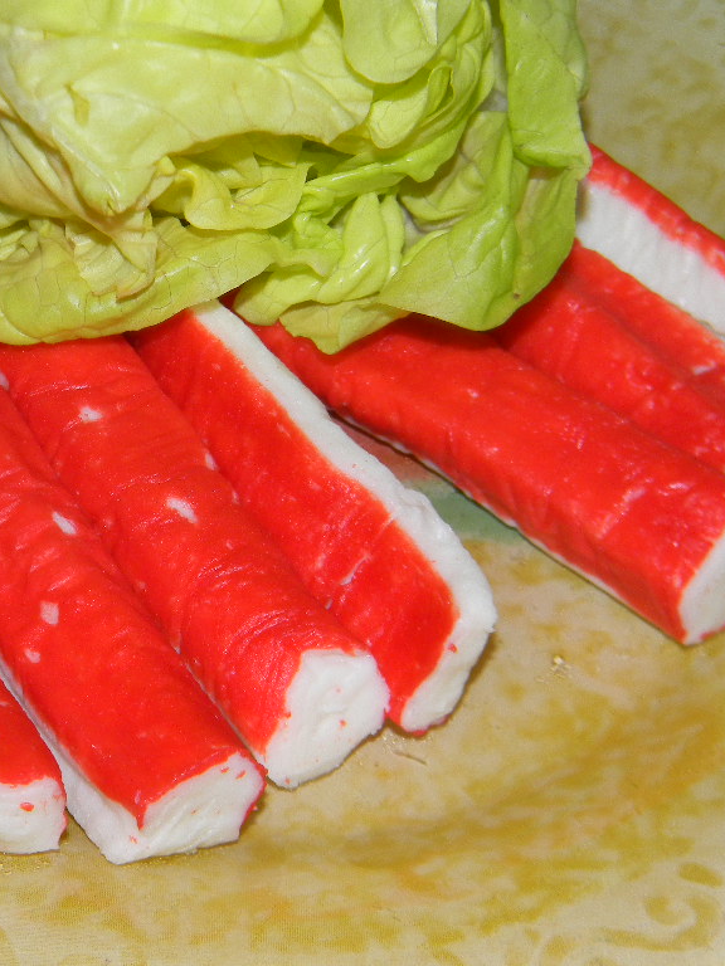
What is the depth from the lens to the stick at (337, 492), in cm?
42.2
